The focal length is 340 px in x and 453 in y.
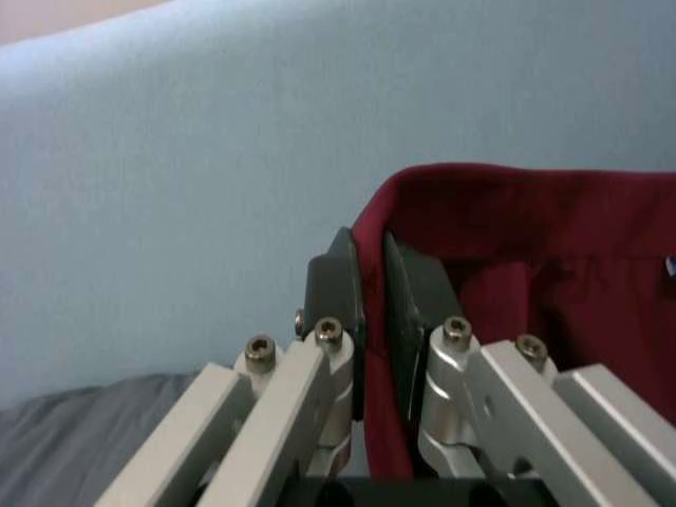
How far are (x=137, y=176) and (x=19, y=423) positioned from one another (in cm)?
34.3

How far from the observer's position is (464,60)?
1.352 feet

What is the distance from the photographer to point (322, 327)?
0.092 metres

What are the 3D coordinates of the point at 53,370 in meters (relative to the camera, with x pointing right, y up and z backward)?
(-0.457, -0.139, -0.552)

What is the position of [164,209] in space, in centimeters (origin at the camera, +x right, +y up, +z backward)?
(-23.3, 4.8, -46.6)

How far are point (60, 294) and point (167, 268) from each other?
0.168 metres

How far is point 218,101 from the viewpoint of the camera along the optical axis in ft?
1.389

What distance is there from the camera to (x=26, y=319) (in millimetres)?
518

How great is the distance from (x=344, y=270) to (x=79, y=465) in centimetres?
48.5

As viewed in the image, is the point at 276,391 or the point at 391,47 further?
the point at 391,47

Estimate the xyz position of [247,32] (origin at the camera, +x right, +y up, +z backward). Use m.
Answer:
(-0.102, 0.197, -0.399)

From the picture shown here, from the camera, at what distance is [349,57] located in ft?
1.343

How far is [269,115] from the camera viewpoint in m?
0.429

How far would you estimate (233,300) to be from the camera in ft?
1.685

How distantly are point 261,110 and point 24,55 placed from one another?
0.293 meters

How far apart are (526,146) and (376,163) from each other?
19.8 centimetres

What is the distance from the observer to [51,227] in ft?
1.541

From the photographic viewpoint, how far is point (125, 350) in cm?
54.1

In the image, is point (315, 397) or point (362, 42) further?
point (362, 42)

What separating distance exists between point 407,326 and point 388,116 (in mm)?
367

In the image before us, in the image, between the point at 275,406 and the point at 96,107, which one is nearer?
the point at 275,406
